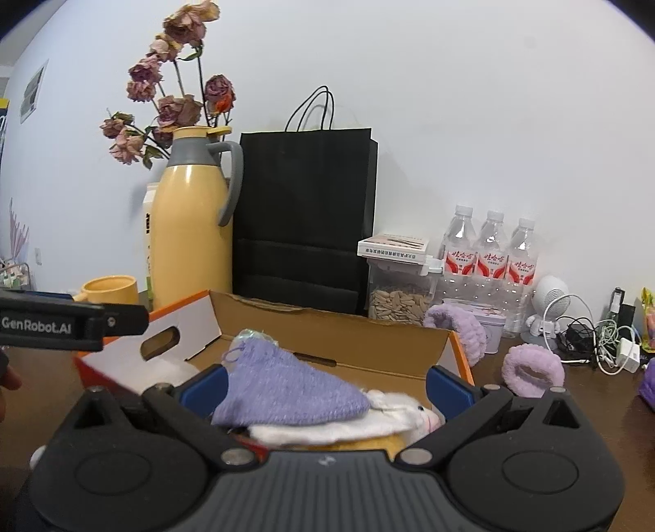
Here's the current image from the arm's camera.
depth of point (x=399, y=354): 35.6 cm
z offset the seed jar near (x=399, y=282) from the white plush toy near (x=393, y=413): 27.2 cm
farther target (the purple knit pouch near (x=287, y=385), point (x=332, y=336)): point (x=332, y=336)
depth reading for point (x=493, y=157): 47.3 cm
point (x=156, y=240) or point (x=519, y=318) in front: point (x=156, y=240)
